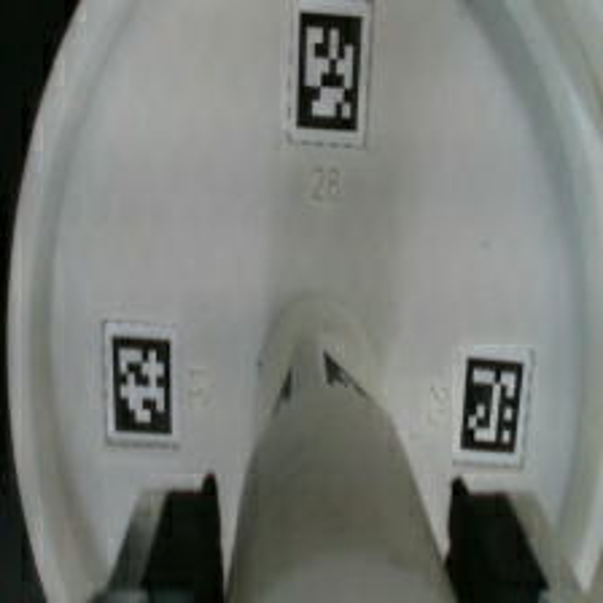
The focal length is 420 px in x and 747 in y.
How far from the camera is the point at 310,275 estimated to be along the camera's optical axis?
0.480ft

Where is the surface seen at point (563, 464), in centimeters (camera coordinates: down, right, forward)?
(3.4, 9.4, 15.5)

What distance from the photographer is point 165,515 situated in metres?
0.078

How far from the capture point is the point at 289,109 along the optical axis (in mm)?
139

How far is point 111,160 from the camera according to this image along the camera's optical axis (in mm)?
140

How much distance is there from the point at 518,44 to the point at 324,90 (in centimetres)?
6.2

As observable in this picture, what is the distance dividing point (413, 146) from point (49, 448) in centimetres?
13.8

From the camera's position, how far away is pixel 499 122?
14.0 centimetres

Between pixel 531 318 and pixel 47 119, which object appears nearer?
pixel 47 119

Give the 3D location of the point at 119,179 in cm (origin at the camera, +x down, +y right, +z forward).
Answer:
(-2.2, -6.1, 14.1)

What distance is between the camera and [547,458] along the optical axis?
155 millimetres

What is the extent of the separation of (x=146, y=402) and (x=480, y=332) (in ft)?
0.389

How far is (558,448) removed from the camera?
0.155 m

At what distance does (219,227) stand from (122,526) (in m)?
0.073

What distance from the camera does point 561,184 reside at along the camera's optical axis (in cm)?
14.2

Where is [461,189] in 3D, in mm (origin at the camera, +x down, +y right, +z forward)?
(-20, 52, 143)

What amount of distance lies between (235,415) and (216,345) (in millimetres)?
16

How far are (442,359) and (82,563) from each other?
0.450ft

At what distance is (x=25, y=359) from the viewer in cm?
13.9
